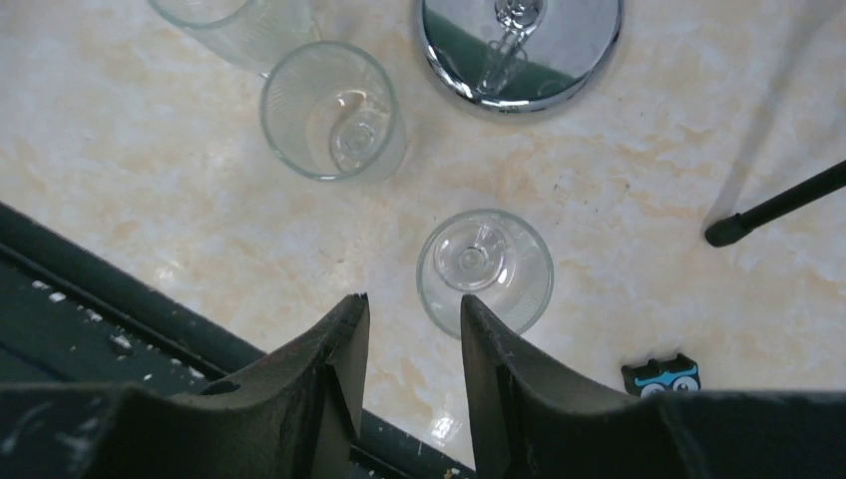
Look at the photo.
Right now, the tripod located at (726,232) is 264 mm from the gripper tips.
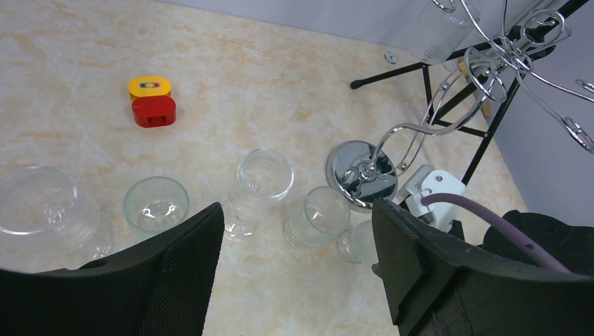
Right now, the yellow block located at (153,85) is 441 mm from the gripper tips.
